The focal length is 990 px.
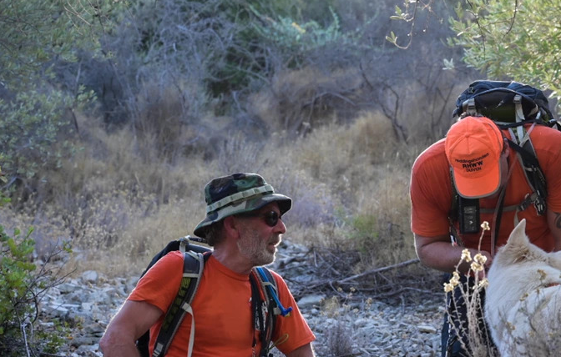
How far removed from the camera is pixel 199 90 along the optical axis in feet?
61.0

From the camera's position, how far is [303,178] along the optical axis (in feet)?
46.8

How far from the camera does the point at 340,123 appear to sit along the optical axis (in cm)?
1881

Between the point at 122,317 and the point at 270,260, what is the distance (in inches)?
31.0

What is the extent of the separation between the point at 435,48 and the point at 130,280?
37.1ft

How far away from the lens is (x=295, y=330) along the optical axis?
17.5ft

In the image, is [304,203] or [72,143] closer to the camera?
[304,203]

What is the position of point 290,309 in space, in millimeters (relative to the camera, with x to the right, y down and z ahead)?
(53, 707, 5348)

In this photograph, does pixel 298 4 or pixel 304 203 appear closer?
pixel 304 203

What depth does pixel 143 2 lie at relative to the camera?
20.2 metres

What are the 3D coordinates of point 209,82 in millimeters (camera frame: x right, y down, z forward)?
(-1467, -1975, 20727)

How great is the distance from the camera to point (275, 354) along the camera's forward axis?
8.21m

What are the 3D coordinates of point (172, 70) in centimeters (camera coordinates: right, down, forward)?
(-201, -202, 1877)

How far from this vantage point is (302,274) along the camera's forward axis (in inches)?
422

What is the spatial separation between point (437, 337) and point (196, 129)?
10043 millimetres

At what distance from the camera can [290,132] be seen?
18115 mm

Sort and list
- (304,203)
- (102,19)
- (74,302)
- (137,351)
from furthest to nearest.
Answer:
(304,203)
(74,302)
(102,19)
(137,351)

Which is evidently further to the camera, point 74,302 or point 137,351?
point 74,302

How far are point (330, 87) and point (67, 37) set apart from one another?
342 inches

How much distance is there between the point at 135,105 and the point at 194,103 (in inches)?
41.6

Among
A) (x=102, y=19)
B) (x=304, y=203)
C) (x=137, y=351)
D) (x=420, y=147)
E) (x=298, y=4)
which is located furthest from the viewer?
(x=298, y=4)

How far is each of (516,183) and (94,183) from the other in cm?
987

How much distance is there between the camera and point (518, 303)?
4618mm
